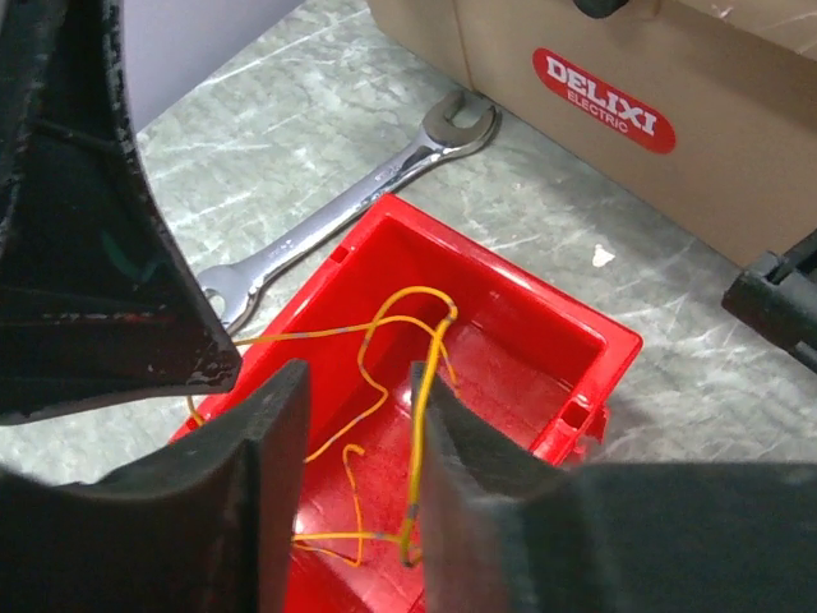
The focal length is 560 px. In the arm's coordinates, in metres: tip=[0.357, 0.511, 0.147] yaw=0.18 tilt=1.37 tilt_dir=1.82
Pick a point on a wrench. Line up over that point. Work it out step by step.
Wrench: at (235, 281)
Going straight down, the gripper lands at: (454, 468)
Offset right in the picture: about -0.124 m
Offset up in the picture: about 0.116 m
Picture right, in the arm's axes = (cos(yaw), sin(yaw)) = (cos(0.18), sin(0.18)) = (0.984, 0.179)
Picture up, in the arm's axes = (-sin(yaw), cos(yaw)) = (-0.179, 0.984)
Move = offset right * picture right + offset up * picture up = -0.124 * (0.984, 0.179) + 0.116 * (-0.179, 0.984) = (-0.143, 0.092) m
New position = tip + move = (0.357, 0.511) + (-0.143, 0.092) = (0.214, 0.603) m
Length of the move = sqrt((-0.143)^2 + 0.092^2) = 0.170 m
Lined up already (within 0.02 m)? 0.170 >= 0.02, so no
